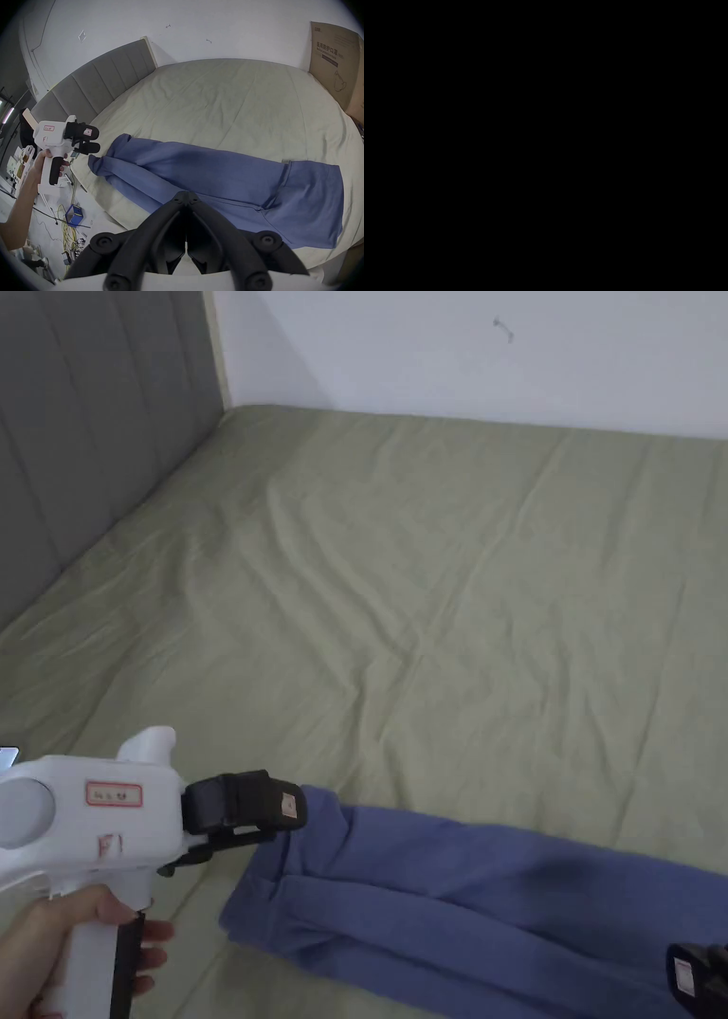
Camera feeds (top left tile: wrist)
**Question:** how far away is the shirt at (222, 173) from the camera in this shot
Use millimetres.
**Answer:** 213mm

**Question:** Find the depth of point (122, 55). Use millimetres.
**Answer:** 669mm

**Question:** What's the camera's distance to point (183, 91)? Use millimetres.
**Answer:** 486mm

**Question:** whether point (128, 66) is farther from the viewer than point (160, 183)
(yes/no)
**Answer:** yes

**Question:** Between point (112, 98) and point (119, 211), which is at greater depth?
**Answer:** point (112, 98)

